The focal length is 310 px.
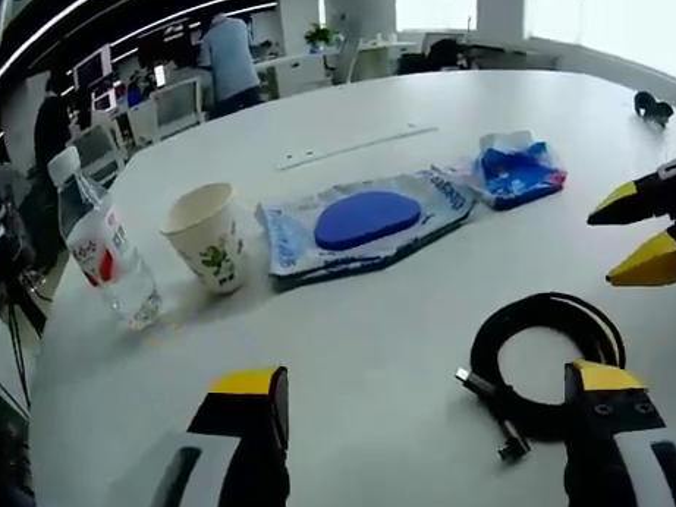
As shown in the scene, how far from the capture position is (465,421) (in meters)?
0.154

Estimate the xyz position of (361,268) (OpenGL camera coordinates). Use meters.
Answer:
(0.020, -0.013, -0.271)

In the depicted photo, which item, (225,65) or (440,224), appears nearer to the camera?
(440,224)

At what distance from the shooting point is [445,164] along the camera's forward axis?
1.295 feet

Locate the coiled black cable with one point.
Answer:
(540, 361)

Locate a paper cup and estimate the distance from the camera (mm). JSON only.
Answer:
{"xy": [204, 236], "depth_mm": 232}

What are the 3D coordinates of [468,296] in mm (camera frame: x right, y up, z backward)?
(100, -35, -224)

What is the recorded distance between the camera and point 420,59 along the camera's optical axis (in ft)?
7.469

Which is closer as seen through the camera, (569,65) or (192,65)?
(569,65)

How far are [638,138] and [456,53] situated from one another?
86.34 inches

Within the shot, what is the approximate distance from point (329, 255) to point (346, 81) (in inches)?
77.11

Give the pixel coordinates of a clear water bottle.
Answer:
(100, 261)

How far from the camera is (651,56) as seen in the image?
0.909m

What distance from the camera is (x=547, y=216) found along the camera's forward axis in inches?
10.86

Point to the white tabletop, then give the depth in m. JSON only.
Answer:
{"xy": [357, 361], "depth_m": 0.204}

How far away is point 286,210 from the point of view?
33.7 cm

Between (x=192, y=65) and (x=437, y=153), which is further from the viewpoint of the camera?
(x=192, y=65)

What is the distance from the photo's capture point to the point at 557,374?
0.509 ft

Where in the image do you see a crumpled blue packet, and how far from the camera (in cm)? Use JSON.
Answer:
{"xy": [515, 166], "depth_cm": 33.1}

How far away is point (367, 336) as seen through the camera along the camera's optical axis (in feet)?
0.713

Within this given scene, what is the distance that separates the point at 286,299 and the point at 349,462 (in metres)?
0.142

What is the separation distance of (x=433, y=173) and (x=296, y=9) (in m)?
5.812
